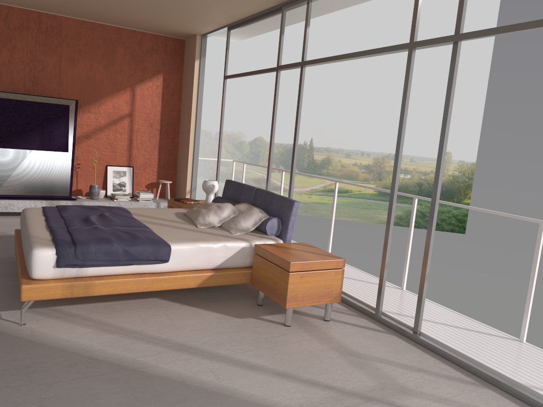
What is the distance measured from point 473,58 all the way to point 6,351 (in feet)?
79.4

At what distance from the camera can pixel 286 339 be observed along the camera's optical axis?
364cm

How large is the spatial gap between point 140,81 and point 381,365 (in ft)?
21.6

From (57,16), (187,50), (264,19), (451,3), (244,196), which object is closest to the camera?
(244,196)

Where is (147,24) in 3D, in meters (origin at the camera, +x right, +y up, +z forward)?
(-1.99, 2.87, 7.55)

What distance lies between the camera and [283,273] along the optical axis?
12.6 feet

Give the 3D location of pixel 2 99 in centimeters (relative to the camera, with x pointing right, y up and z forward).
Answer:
(-393, 152, 687)

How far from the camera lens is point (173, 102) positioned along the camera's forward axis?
852 centimetres

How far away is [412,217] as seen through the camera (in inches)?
192

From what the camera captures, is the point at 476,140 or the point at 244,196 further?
the point at 476,140

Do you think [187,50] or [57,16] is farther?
[187,50]

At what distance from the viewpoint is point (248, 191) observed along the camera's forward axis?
5.50m

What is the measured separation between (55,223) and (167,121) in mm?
4572

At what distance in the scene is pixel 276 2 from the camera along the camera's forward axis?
569 centimetres

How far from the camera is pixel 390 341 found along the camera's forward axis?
12.5 ft

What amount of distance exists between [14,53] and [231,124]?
719 inches

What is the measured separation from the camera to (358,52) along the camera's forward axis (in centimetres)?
447

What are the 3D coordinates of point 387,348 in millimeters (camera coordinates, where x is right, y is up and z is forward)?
(905, -1128, 3658)

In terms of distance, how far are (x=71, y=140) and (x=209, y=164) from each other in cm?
1838

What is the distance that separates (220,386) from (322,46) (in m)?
23.1

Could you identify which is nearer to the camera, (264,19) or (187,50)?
(264,19)

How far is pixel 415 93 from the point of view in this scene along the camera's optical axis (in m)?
23.4

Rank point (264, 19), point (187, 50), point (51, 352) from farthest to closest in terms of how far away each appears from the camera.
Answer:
point (187, 50)
point (264, 19)
point (51, 352)
